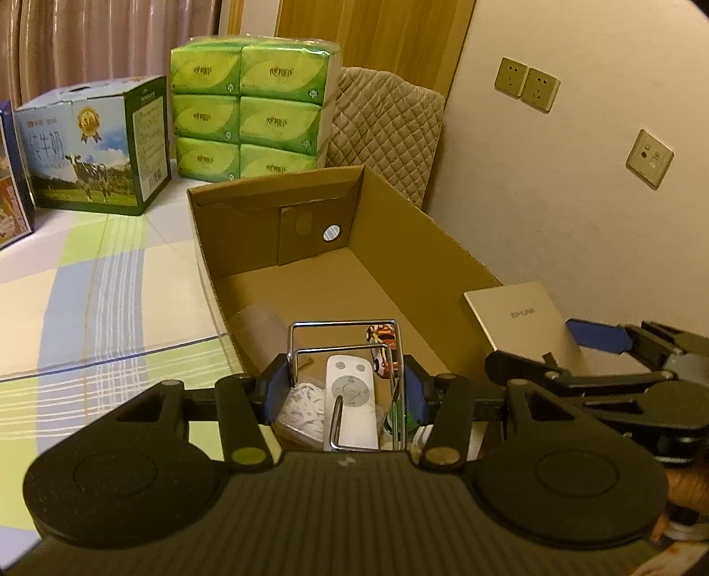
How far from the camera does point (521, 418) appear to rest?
0.226ft

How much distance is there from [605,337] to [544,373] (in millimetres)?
94

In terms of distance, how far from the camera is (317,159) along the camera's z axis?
48.2 cm

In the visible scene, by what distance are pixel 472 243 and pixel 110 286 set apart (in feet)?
2.743

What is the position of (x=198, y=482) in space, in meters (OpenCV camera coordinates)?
(-0.028, 0.038, 0.049)

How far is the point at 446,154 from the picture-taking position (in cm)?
85.7

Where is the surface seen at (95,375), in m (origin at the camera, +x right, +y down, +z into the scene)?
(-0.255, 0.096, 0.255)

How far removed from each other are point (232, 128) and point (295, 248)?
232 millimetres

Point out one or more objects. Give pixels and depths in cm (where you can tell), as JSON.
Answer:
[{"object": "small red-and-white toy car", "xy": [383, 350], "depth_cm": 33.2}, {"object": "chrome bent-wire rack", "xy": [343, 323]}, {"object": "open brown cardboard box", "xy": [399, 231], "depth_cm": 35.8}, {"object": "pastel checked cloth", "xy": [102, 284], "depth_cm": 33.6}, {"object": "cow", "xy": [91, 173], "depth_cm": 37.3}]

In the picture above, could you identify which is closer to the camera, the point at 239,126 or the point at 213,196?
the point at 213,196

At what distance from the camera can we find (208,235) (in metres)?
0.329

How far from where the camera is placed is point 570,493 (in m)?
0.040

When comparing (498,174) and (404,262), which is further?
(498,174)

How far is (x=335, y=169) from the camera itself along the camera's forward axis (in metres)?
0.359

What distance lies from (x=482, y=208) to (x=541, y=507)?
2.812 feet

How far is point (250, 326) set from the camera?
1.023ft

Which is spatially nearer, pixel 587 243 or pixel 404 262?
pixel 404 262

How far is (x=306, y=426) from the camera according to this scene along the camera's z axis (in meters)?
0.248
